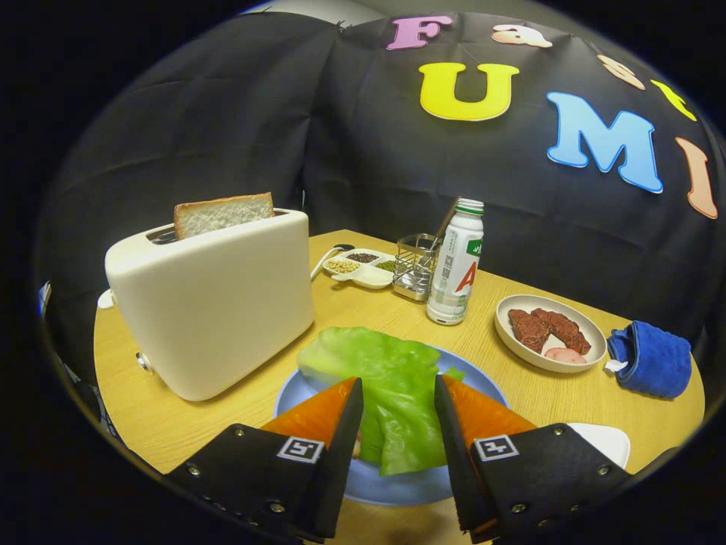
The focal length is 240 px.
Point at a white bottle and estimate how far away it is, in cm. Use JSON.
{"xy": [455, 261], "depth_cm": 31.8}
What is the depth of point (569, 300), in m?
0.48
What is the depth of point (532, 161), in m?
0.48
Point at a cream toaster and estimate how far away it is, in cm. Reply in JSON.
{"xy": [209, 309], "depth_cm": 15.1}
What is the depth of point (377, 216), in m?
0.73
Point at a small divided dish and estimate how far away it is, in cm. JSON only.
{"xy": [360, 271], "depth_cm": 47.1}
